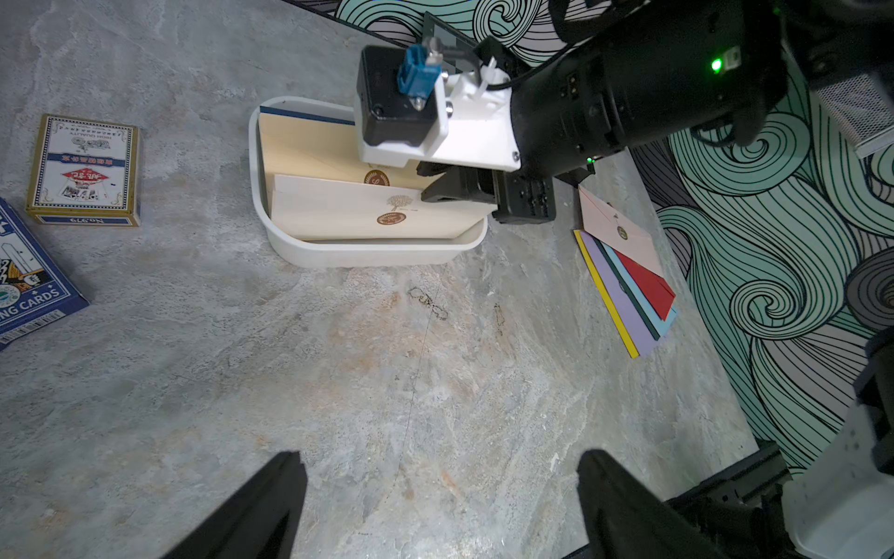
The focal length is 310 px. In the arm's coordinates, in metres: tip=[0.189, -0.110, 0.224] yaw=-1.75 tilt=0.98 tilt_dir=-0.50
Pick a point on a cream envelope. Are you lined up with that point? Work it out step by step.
Cream envelope: at (318, 208)
Where the gripper would land if lowered straight down: (334, 450)
Error right in the image ≈ -0.048 m
Error up in the image ≈ 0.171 m
Image right, in the arm's axes = (cos(yaw), sin(yaw)) = (cos(-1.75), sin(-1.75)) = (-0.178, -0.984)
Image up, in the arm's axes = (-sin(yaw), cos(yaw)) = (0.984, -0.178)
Move = error right * image right + error up * image up = -0.048 * (-0.178, -0.984) + 0.171 * (0.984, -0.178) = (0.177, 0.017) m
Target = tip + move = (0.189, -0.110) + (0.177, 0.017) = (0.366, -0.093) m
Distance to move = sqrt(0.177^2 + 0.017^2) = 0.178 m
Lined up (within 0.02 m)? 0.178 >= 0.02, so no
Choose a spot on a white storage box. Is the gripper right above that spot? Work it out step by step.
White storage box: at (296, 251)
Where the gripper would land if lowered straight down: (334, 450)
Error right in the image ≈ -0.060 m
Error up in the image ≈ 0.151 m
Image right, in the arm's axes = (cos(yaw), sin(yaw)) = (cos(-1.75), sin(-1.75)) = (-0.178, -0.984)
Image up, in the arm's axes = (-sin(yaw), cos(yaw)) = (0.984, -0.178)
Move = error right * image right + error up * image up = -0.060 * (-0.178, -0.984) + 0.151 * (0.984, -0.178) = (0.159, 0.032) m
Target = tip + move = (0.189, -0.110) + (0.159, 0.032) = (0.348, -0.078) m
Distance to move = sqrt(0.159^2 + 0.032^2) = 0.162 m
Lined up (within 0.02 m)? 0.162 >= 0.02, so no
